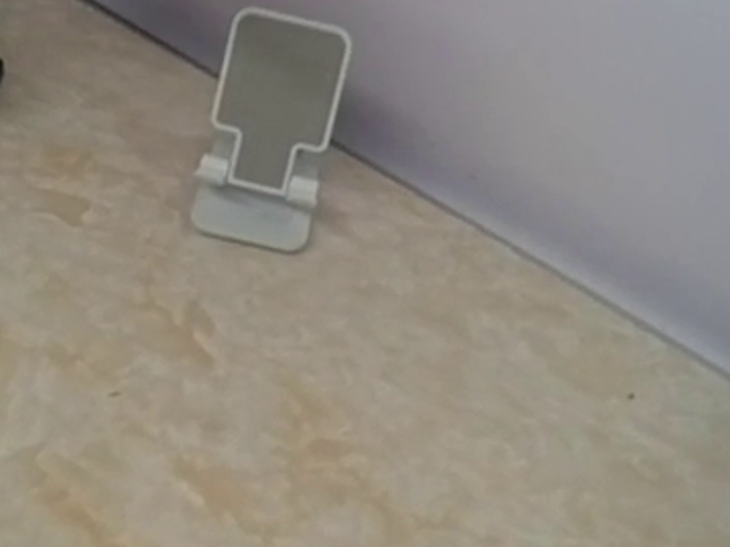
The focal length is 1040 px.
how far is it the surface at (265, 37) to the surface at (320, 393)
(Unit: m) 0.195 metres
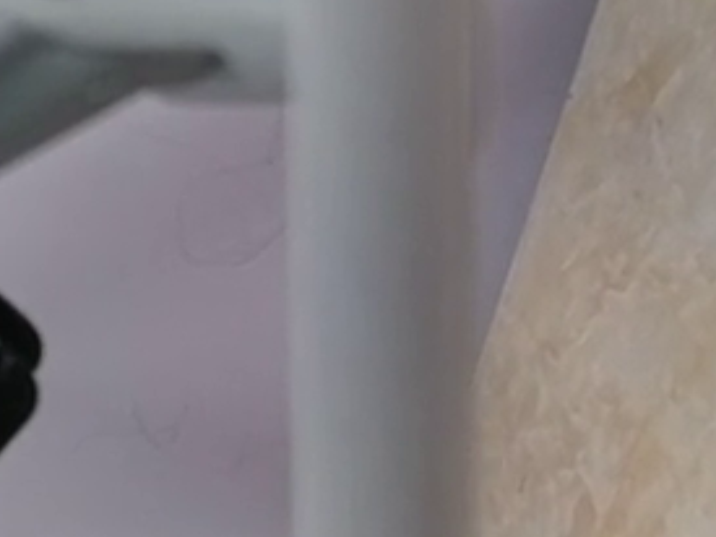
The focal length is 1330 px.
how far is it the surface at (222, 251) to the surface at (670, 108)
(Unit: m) 0.270 metres
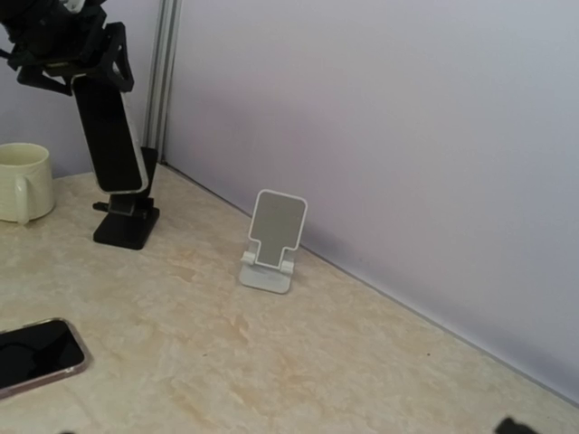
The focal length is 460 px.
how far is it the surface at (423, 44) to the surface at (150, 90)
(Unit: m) 0.543 metres
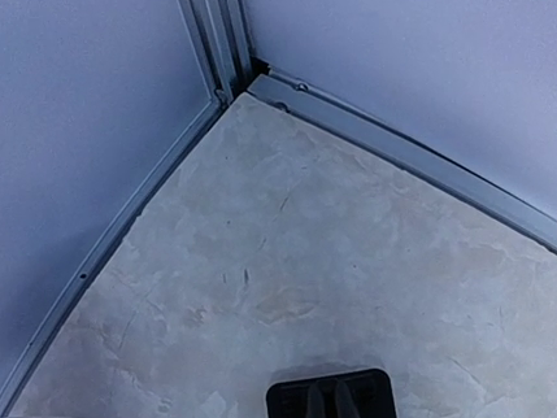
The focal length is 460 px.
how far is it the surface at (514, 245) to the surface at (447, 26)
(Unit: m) 0.145 metres
